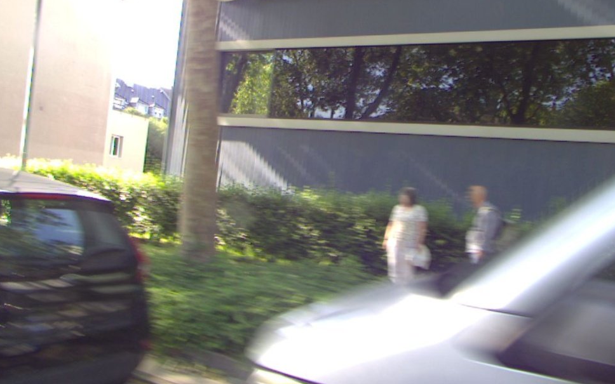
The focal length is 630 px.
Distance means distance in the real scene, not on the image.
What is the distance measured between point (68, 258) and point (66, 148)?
33.8m

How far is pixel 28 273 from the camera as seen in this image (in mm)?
3076

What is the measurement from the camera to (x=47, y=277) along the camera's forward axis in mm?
3216

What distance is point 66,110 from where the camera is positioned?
34.6 m

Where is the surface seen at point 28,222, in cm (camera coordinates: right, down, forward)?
(-149, 16, 334)

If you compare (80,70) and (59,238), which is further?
(80,70)

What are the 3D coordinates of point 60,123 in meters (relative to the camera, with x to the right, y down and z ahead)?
(-13.45, -3.56, 34.35)

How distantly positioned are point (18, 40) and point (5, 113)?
3599 millimetres

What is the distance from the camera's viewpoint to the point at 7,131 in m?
31.8

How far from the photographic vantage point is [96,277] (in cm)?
346

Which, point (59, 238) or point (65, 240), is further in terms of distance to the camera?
point (65, 240)

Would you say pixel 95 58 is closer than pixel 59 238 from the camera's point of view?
No

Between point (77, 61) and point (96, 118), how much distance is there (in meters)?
3.24

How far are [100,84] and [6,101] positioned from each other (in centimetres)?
605

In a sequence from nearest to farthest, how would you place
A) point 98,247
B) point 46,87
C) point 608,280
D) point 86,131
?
point 608,280
point 98,247
point 46,87
point 86,131

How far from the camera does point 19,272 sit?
3.04 metres

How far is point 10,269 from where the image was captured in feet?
9.92

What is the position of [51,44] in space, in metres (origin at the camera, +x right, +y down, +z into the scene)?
(-13.57, -7.47, 33.63)

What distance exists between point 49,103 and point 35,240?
3307cm

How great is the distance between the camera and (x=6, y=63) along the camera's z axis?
103 feet

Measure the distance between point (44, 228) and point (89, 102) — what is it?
3419 centimetres

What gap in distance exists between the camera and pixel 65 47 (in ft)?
113

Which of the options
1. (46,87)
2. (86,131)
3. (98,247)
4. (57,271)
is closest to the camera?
(57,271)
